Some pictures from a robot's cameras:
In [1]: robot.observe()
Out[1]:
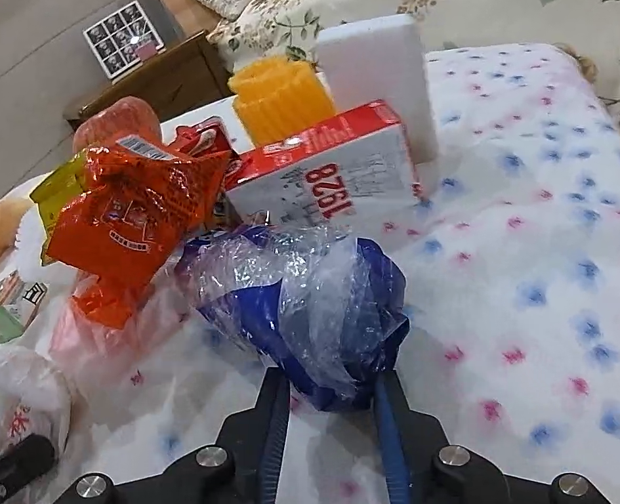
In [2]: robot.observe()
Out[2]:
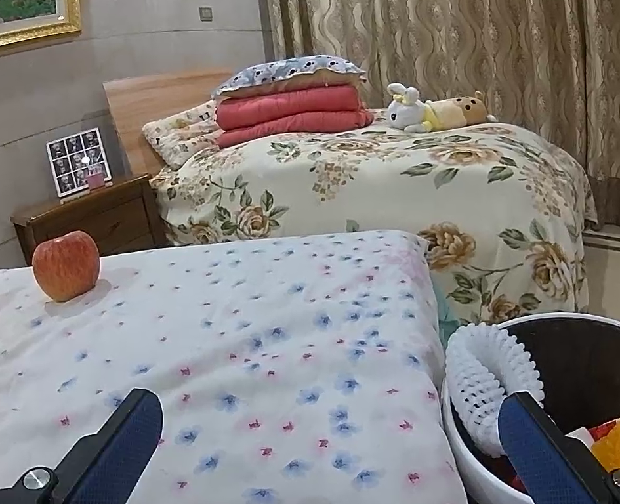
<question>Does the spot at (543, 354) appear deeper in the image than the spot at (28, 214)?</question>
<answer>no</answer>
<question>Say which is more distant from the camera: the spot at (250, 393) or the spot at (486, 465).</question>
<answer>spot at (250, 393)</answer>
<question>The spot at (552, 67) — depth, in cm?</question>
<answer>150.2</answer>
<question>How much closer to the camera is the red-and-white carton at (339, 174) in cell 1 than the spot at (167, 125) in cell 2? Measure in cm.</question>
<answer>149.9</answer>
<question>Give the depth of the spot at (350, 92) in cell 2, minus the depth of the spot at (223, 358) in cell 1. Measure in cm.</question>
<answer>127.4</answer>
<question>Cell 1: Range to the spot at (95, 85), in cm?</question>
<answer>137.1</answer>
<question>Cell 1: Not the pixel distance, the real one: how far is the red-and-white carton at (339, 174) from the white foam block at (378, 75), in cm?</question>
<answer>5.4</answer>
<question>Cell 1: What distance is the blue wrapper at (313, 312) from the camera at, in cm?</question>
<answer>10.8</answer>
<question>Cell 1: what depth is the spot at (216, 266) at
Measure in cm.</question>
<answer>13.8</answer>
